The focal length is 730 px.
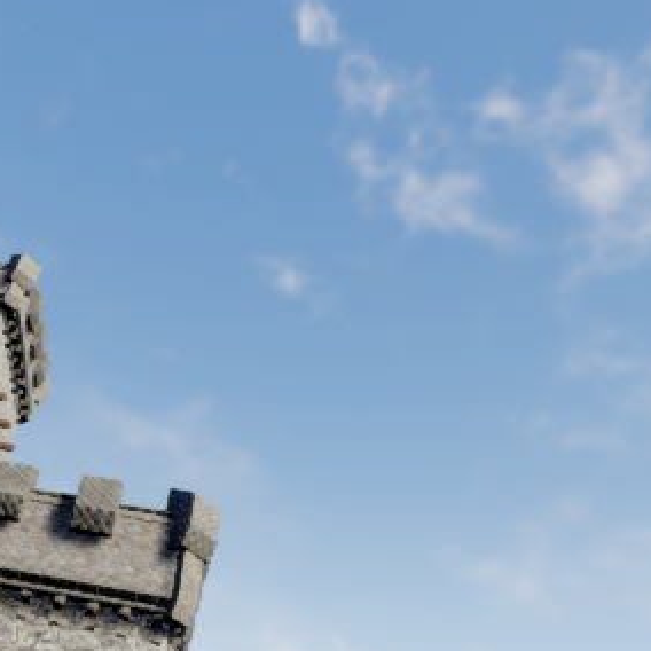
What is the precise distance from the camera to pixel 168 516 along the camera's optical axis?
23452mm

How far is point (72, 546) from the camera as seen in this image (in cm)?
2185

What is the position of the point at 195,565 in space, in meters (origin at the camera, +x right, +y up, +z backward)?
(-4.23, -7.58, -22.73)

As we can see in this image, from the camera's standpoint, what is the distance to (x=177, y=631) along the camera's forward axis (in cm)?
2179

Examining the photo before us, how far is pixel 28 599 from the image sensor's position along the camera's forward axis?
20620mm

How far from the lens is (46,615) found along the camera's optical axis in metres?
20.7

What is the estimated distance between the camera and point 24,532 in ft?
71.2

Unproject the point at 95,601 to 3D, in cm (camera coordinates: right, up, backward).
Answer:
(-700, -835, -2109)

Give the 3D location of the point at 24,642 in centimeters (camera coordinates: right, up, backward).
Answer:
(-880, -930, -2001)

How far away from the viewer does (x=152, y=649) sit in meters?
20.9

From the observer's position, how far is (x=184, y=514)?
2317 cm

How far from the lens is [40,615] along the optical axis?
20.6 m
